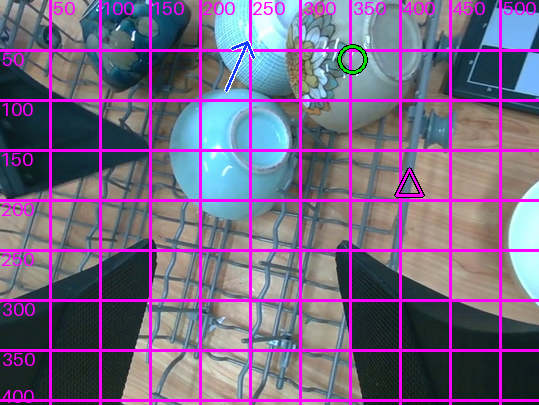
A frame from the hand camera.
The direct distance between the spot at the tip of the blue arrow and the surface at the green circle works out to 99 mm.
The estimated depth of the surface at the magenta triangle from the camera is 238 mm.
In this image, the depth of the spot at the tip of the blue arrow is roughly 307 mm.
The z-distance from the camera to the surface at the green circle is 255 mm.
